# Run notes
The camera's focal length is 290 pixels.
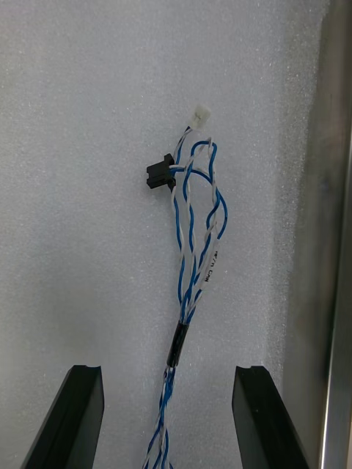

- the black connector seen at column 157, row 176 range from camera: 10.6 cm
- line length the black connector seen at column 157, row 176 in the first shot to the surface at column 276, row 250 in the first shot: 5.9 cm
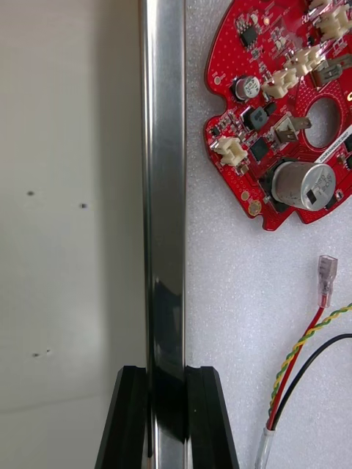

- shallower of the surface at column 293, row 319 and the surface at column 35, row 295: the surface at column 35, row 295
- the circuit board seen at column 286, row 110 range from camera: 12.3 cm
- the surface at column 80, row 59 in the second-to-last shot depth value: 10.3 cm
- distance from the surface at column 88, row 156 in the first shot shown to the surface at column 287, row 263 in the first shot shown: 9.2 cm
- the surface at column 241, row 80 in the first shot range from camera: 11.1 cm
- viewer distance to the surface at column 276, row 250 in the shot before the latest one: 12.2 cm
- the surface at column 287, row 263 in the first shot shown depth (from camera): 12.3 cm
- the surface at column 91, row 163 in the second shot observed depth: 10.8 cm
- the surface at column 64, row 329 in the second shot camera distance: 11.8 cm
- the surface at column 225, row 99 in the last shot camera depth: 11.4 cm
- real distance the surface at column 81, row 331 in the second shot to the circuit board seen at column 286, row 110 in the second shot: 12.7 cm
